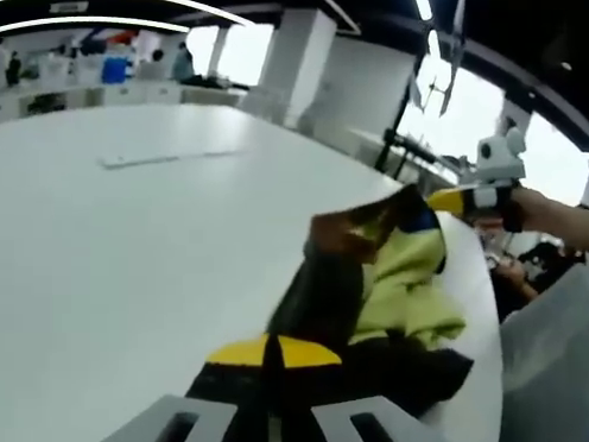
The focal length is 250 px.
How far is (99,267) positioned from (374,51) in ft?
17.551

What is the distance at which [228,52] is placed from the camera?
4.640 meters

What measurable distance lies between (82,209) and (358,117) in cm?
488.1

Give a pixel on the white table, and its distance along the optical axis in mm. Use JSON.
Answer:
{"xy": [59, 261], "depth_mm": 140}

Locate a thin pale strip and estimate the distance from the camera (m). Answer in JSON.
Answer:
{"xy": [168, 157], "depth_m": 0.378}

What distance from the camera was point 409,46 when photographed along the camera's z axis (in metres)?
3.587

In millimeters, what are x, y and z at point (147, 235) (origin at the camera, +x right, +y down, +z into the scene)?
(-138, 13, 210)

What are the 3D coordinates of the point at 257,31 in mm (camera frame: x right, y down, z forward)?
(-688, -4102, 4282)

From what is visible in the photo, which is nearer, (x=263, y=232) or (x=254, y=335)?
(x=254, y=335)

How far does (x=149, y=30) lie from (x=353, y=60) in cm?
484.3

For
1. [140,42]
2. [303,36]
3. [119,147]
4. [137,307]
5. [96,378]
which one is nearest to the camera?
[96,378]

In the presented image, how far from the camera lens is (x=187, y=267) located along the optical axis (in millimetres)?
195

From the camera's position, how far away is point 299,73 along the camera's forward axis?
3.853 m

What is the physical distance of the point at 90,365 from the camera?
0.310 feet

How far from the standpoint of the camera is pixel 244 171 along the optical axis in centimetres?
42.0

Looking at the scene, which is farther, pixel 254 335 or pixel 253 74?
pixel 253 74

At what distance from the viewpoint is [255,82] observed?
14.882 feet

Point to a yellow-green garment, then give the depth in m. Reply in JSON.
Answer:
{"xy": [405, 286], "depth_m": 0.179}

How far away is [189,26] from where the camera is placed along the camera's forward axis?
462.5 centimetres

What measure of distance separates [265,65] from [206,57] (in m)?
1.920
